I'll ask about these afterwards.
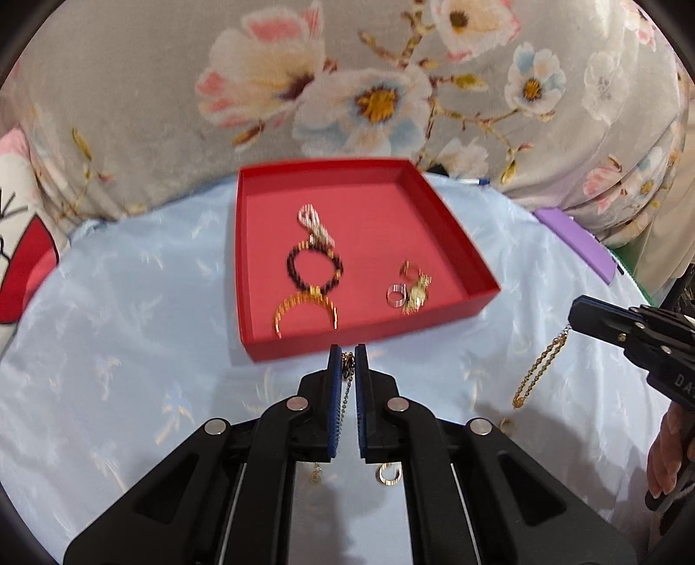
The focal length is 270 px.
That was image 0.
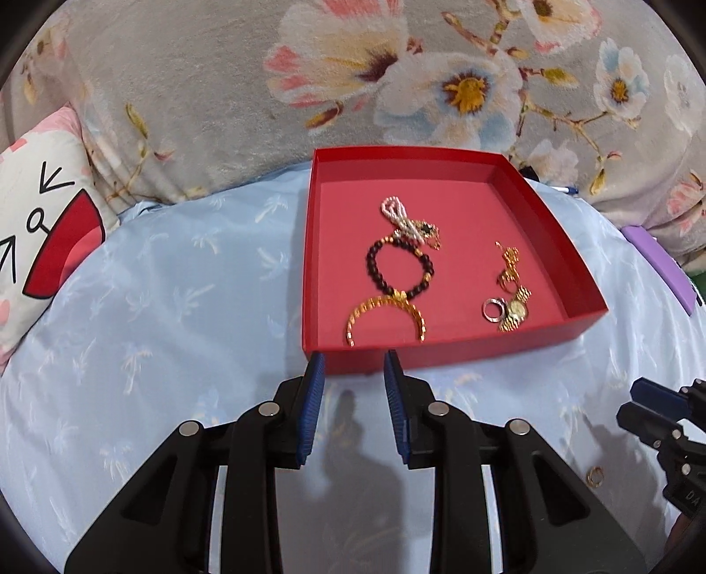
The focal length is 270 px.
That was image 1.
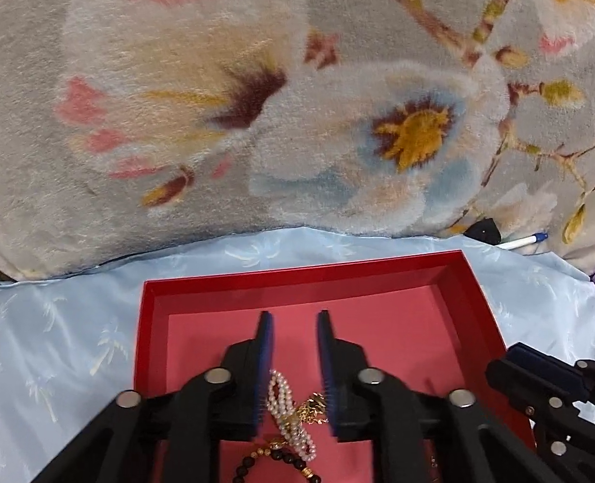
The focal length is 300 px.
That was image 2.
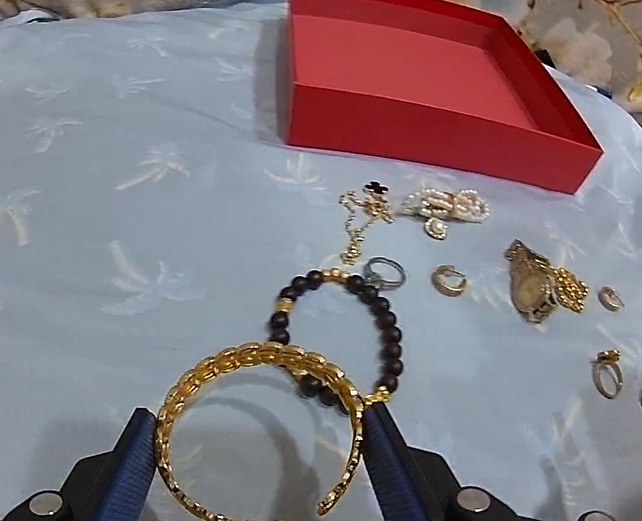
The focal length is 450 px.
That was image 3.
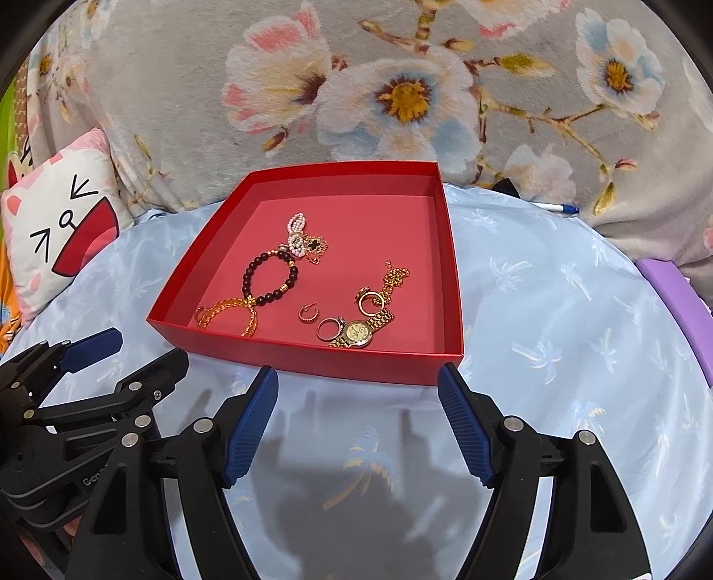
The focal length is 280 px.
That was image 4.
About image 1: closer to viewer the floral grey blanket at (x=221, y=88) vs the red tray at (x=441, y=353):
the red tray
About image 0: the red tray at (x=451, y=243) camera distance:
11.9 inches
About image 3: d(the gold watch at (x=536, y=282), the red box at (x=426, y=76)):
10.0 inches
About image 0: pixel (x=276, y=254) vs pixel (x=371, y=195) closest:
pixel (x=276, y=254)
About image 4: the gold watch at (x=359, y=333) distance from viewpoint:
8.1 inches
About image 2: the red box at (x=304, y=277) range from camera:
8.1 inches
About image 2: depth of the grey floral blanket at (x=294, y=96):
6.8 inches
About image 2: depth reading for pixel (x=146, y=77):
5.7 inches
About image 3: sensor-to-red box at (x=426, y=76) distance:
15.5 inches
